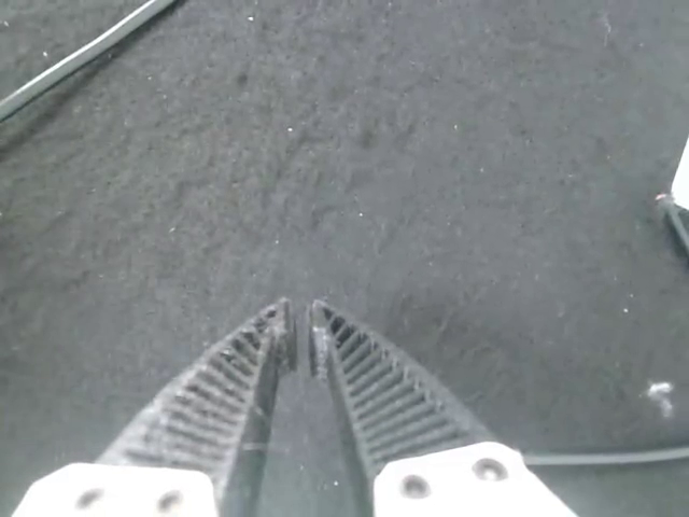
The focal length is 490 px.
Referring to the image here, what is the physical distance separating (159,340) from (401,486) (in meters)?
0.113

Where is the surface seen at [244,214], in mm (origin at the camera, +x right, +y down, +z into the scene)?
(-33, -13, 171)

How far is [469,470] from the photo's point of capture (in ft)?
0.250

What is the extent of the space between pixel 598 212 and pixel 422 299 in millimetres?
69

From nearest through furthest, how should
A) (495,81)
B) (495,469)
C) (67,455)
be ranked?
(495,469) → (67,455) → (495,81)

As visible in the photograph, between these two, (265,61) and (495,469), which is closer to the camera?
(495,469)

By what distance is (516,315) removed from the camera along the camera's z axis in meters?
0.165

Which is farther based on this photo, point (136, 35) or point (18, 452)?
point (136, 35)

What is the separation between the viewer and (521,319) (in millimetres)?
165

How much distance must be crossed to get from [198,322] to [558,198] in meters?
0.131

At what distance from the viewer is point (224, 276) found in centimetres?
16.7

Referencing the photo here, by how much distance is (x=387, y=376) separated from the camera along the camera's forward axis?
10.0cm

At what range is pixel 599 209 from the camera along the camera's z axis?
0.562 feet

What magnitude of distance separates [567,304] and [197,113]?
0.145 m

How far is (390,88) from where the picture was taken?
0.178m

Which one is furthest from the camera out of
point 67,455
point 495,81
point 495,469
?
point 495,81

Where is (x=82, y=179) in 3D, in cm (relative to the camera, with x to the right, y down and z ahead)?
(-9.0, -2.5, 17.2)

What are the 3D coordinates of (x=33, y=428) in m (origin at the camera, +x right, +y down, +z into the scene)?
(-0.099, 0.058, 0.159)

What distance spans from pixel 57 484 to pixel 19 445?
11.0cm

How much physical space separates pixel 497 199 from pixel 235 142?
0.095m

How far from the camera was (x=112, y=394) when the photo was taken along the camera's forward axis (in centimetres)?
16.1

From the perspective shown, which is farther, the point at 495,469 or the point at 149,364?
the point at 149,364

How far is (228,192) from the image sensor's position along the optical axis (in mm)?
172
